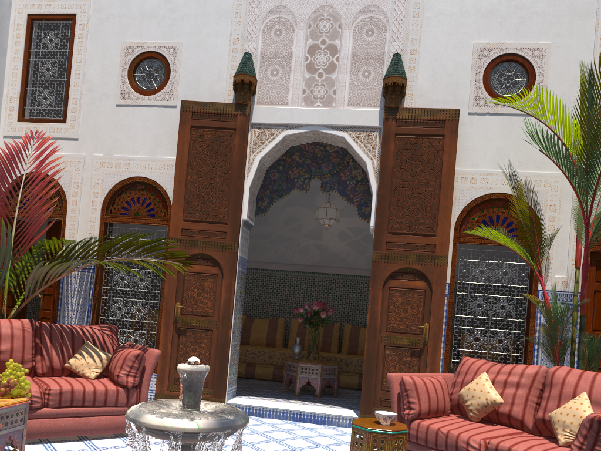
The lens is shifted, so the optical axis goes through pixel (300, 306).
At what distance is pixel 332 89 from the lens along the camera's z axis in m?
4.15

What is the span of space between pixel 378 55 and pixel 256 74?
1.00m

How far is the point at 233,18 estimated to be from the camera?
429cm

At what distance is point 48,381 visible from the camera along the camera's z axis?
3.09 meters

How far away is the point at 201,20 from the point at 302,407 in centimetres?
336

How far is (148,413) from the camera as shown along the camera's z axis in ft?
5.27

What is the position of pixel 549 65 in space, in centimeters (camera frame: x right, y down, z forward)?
(190, -184, 392)

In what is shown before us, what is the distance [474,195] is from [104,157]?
10.1ft

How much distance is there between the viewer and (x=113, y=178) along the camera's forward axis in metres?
4.40

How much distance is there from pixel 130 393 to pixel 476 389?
2.09 meters

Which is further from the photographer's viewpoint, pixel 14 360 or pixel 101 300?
pixel 101 300

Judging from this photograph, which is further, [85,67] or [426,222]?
[85,67]

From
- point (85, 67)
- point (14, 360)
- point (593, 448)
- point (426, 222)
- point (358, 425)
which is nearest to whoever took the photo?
point (593, 448)

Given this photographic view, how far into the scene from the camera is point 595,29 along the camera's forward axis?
388cm

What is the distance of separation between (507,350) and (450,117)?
2998mm

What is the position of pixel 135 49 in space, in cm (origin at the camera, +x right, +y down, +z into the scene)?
(-142, -221, 441)

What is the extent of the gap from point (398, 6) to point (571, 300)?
2.66 m

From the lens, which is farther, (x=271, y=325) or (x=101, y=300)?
(x=271, y=325)

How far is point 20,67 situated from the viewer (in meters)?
4.57

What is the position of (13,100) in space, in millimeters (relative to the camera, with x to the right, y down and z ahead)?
(-2552, -1830, 4568)

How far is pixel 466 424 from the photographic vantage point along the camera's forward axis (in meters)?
2.81

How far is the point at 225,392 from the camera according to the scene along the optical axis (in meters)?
4.15

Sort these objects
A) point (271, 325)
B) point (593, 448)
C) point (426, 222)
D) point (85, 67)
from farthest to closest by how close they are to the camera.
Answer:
1. point (271, 325)
2. point (85, 67)
3. point (426, 222)
4. point (593, 448)
